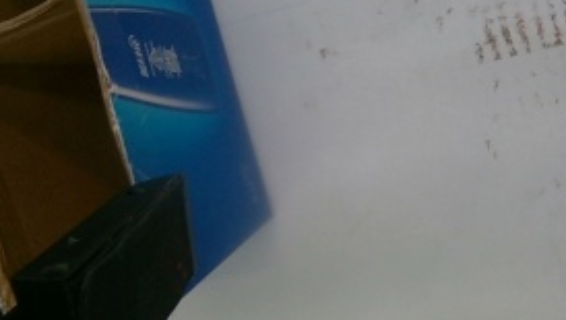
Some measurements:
How far away does pixel 558,116 sit from the point where this was shot? about 30.9 cm
How far away does pixel 430,141 sit from the point where this was shot? about 33.6 cm
How far away does pixel 191,25 sit from the point where this was shot? about 31.3 cm
How far away does pixel 195,298 sit from the point where this was shot? about 41.1 cm
